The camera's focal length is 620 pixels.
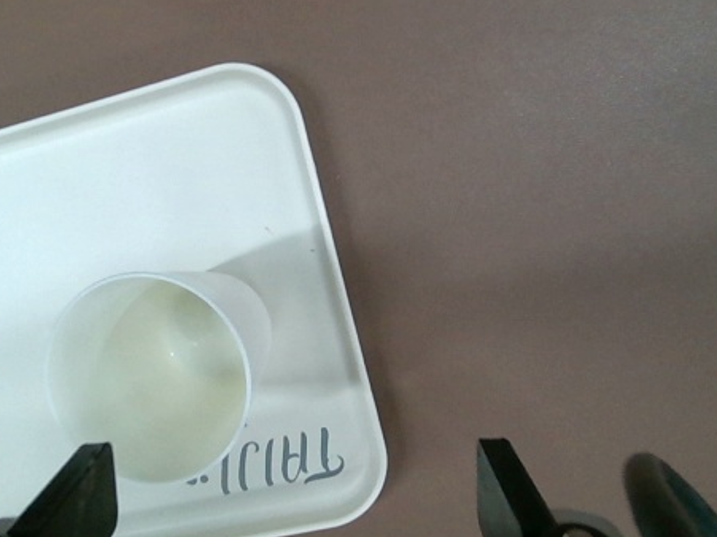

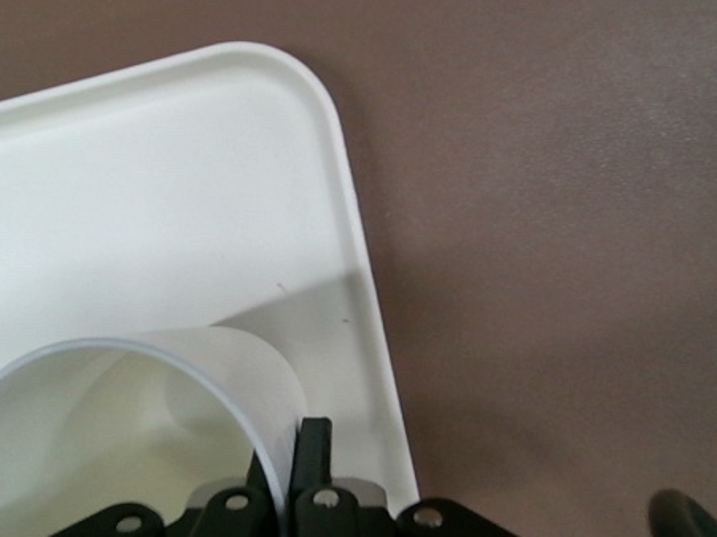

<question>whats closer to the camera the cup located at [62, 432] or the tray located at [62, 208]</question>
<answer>The cup</answer>
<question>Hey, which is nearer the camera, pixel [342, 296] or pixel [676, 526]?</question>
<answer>Pixel [676, 526]</answer>
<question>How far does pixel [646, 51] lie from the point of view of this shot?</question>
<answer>19.0 centimeters</answer>
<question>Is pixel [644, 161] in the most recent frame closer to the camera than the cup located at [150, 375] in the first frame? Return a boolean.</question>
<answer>True</answer>
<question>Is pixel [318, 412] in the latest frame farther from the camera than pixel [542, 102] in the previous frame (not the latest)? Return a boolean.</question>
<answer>False</answer>
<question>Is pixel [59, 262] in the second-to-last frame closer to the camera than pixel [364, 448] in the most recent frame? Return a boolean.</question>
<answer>False</answer>
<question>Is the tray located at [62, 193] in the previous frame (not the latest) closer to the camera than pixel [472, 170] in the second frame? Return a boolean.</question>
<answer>False</answer>
